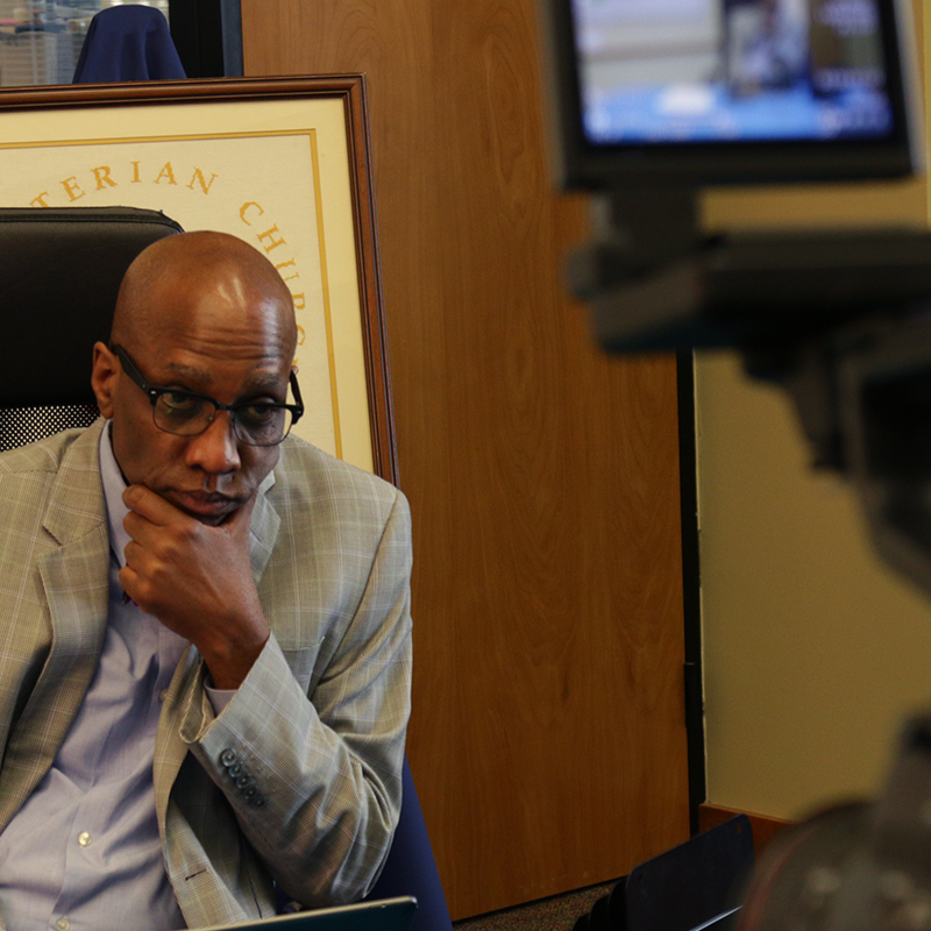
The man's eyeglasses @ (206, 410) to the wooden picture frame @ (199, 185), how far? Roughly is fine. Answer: Estimated: 2 feet.
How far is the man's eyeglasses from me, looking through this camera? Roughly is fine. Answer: Roughly 5 feet.
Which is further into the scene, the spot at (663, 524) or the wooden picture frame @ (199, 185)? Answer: It would be the spot at (663, 524).
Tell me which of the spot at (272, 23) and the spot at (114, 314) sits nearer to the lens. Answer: The spot at (114, 314) is nearer the lens.
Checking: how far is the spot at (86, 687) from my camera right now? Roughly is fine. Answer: About 6 feet.
